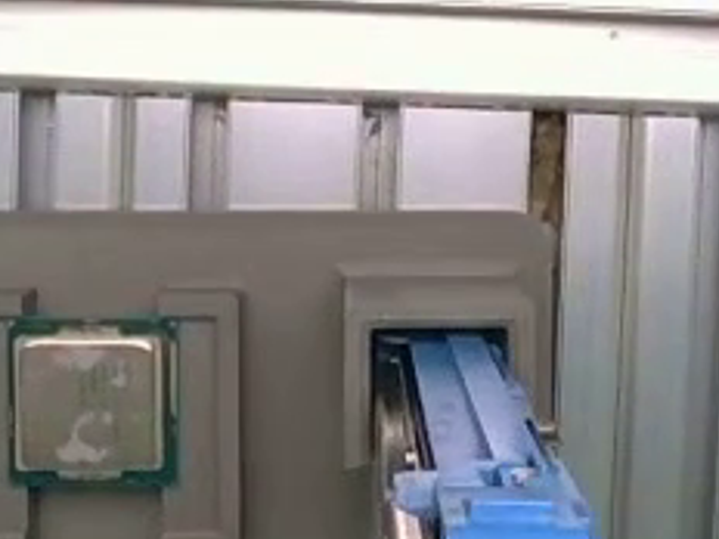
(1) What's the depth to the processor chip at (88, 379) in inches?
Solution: about 10.6 in
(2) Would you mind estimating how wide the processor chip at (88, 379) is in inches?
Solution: about 1.4 in
